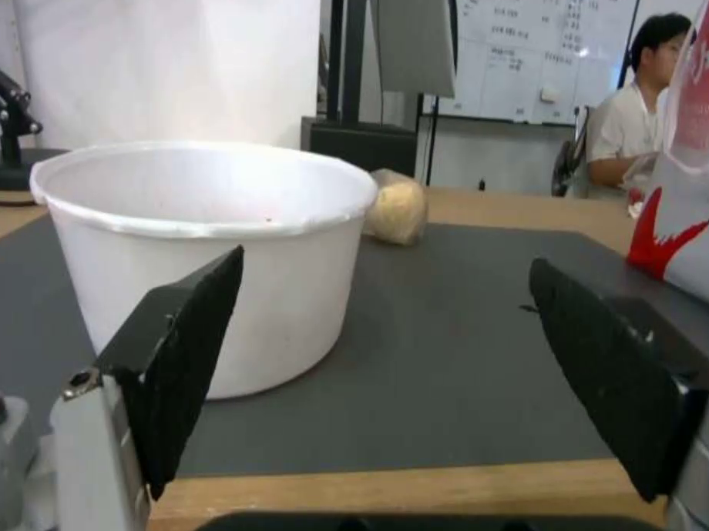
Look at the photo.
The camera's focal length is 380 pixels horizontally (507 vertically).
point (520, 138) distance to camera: 3178 millimeters
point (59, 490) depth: 61 millimeters
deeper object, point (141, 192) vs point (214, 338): point (141, 192)
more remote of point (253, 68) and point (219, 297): point (253, 68)
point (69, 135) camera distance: 742 millimeters
